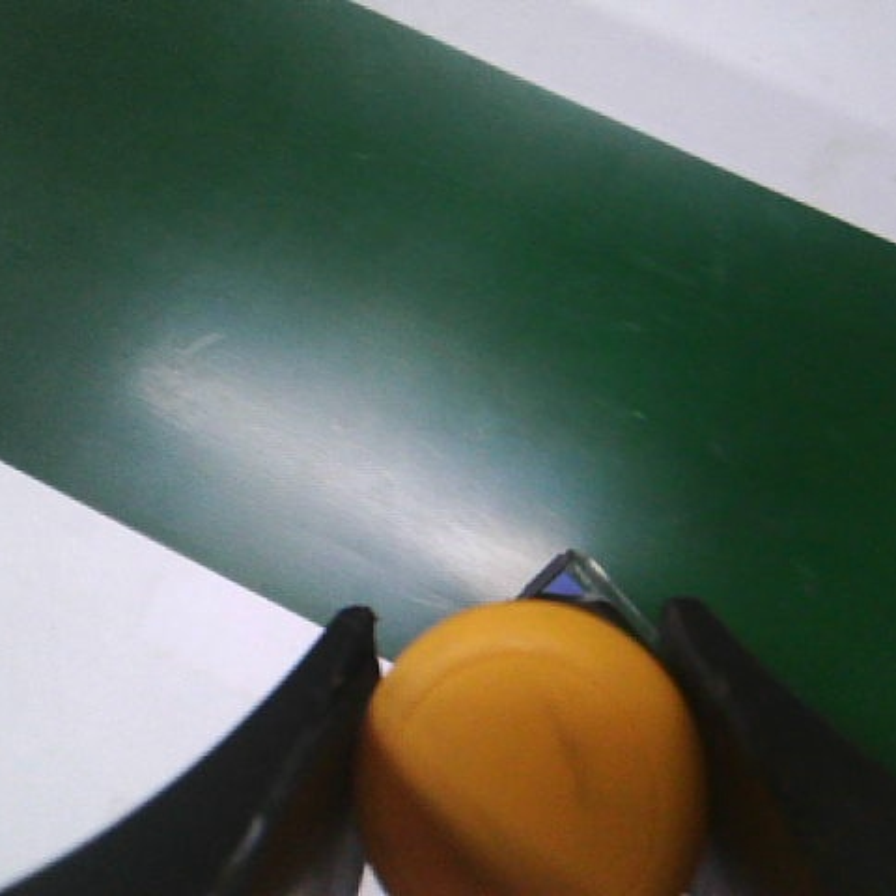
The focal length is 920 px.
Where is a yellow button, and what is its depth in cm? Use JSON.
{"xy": [538, 751], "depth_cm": 9.3}
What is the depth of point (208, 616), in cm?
28.9
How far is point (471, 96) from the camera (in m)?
0.24
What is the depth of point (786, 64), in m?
0.32
